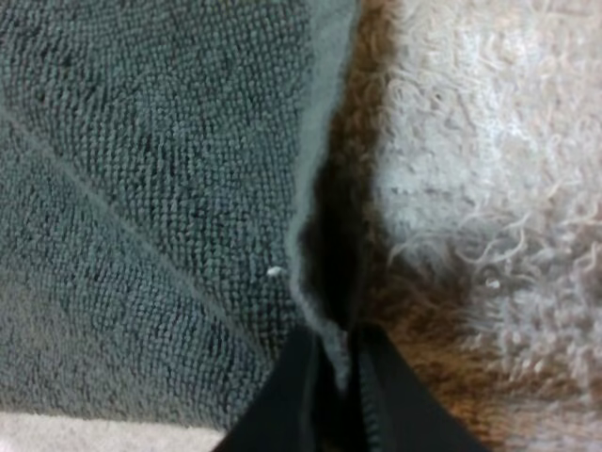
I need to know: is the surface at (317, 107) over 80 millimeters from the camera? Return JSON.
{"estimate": true}
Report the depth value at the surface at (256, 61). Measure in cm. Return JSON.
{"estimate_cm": 12.9}
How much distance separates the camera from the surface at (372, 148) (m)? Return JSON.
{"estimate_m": 0.119}
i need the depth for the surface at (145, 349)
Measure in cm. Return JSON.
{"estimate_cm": 13.9}
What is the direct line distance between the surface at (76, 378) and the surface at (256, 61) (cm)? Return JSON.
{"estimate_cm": 9.1}
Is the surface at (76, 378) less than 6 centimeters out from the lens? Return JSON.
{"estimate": false}
